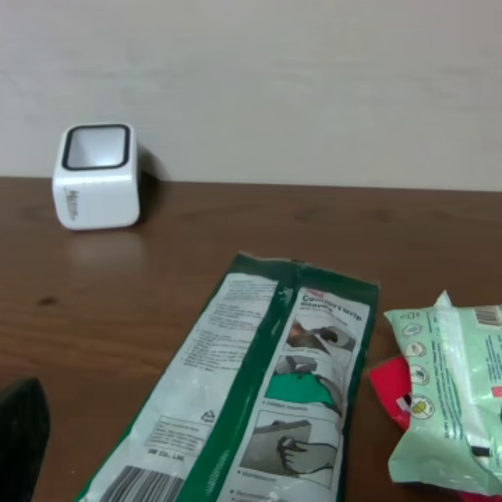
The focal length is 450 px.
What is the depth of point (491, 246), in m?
0.477
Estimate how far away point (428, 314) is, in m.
0.269
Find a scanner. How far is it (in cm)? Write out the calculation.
Position in the image: (98, 177)
Edge pixels: (54, 178), (139, 175)
Apparent size = √((139 - 54)² + (178 - 175)²) = 85 px
Physical size ≈ 8.6 cm
Depth = focal length × physical size / apparent size = 450 × 8.6 / 85 = 45.5 cm
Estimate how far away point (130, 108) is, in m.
0.562
